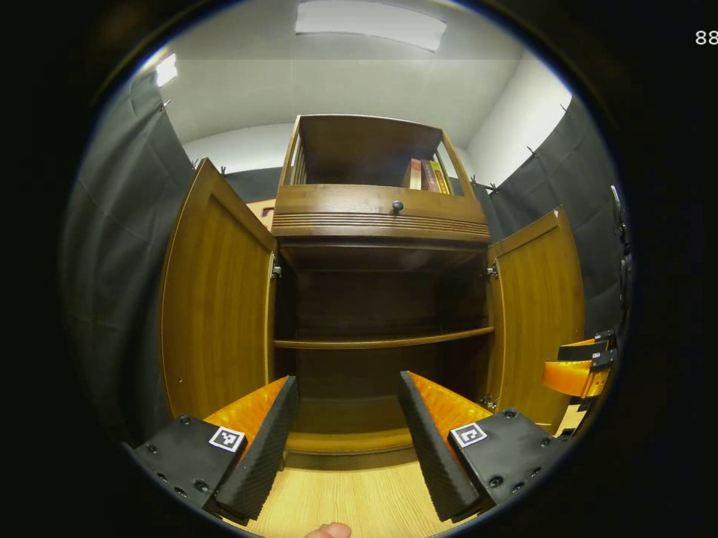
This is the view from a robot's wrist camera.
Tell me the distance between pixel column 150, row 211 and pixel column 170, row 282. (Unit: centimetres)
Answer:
111 centimetres
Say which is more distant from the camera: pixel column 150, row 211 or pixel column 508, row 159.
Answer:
Pixel column 508, row 159
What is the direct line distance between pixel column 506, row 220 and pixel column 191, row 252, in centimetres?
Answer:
173 centimetres
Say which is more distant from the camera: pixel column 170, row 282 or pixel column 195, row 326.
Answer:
Pixel column 195, row 326
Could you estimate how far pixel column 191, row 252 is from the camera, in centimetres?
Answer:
23 centimetres
